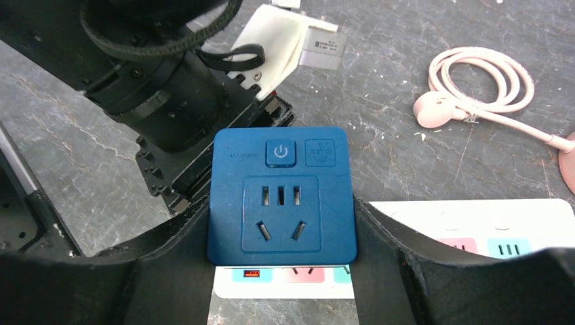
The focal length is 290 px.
From the camera's view, which side of the white power strip located at x=500, y=228 should I push, left or right, to slide it away from the adapter located at x=282, y=217?
[A] right
[B] left
Answer:
B
Starting above the adapter located at x=282, y=217, does the gripper need to move right in the image to reach the white power strip located at x=500, y=228?
[A] yes
[B] no
Answer:
A
